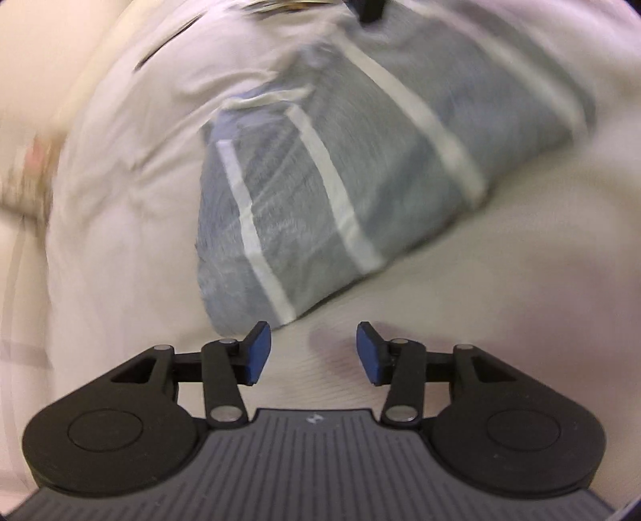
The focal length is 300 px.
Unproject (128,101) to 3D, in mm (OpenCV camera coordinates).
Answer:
(-311, -262, 368)

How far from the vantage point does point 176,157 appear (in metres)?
0.30

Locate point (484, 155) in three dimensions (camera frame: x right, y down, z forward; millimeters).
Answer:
(86, -54, 131)

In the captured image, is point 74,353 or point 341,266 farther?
point 74,353

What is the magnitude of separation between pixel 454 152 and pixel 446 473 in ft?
0.49

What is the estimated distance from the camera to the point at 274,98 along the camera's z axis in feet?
0.78

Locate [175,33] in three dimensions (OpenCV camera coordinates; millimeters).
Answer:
(-242, -386, 356)

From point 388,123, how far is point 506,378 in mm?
154

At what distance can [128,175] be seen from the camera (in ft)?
1.21

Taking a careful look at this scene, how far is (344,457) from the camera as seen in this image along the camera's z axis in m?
0.05

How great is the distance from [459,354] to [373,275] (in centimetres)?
7.9

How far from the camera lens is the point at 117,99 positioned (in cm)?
38.1

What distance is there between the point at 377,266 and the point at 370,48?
0.17m

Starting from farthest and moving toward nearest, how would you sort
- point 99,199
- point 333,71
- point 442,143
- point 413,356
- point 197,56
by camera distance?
1. point 99,199
2. point 197,56
3. point 333,71
4. point 442,143
5. point 413,356

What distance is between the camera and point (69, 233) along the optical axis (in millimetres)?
487

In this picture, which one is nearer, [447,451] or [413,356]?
[447,451]

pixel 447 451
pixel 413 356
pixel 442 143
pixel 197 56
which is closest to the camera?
pixel 447 451

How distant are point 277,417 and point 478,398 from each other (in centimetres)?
4.9

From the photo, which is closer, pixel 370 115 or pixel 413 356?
pixel 413 356

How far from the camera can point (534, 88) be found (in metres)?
0.11

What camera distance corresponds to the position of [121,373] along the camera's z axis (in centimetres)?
7.2

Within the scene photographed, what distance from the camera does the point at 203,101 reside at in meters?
0.31

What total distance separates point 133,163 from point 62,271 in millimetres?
374
